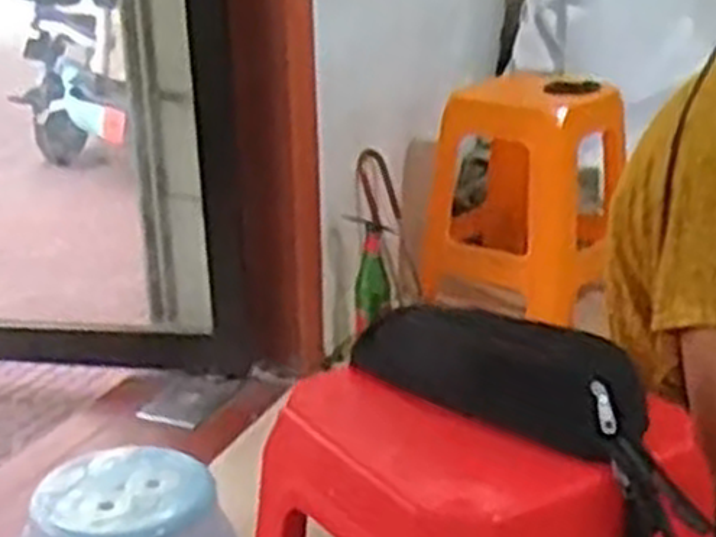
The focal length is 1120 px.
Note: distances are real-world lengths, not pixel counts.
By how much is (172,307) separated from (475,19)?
1.11 m

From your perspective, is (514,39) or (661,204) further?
(514,39)

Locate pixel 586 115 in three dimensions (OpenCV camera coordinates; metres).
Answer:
(0.431, -0.287, 2.153)

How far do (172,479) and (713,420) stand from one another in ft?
2.16

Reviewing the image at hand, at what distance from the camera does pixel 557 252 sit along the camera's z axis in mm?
2185

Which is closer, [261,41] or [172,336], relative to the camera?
[261,41]

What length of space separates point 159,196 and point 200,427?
473 mm

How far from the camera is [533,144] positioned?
2.17m

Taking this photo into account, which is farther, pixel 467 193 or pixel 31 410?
pixel 467 193

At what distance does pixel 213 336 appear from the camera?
6.641 ft

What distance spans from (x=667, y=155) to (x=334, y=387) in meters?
0.38

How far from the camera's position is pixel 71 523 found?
1.32 m

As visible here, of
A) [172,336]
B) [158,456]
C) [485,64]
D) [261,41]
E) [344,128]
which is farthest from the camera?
[485,64]

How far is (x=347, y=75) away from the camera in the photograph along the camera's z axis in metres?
2.46

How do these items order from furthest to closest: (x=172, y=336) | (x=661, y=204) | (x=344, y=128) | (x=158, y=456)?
(x=344, y=128)
(x=172, y=336)
(x=158, y=456)
(x=661, y=204)

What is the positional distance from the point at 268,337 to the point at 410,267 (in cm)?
48.0

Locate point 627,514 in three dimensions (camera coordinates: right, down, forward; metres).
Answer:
(0.212, 0.194, 0.874)

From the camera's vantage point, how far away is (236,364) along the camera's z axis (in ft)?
6.63

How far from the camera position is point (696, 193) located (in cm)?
101.7

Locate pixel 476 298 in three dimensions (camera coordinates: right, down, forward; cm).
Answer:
(24.0, 6.3, 228.0)

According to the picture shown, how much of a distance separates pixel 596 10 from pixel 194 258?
3.910ft

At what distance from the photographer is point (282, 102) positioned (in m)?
1.91

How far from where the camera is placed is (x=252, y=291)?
199.1cm
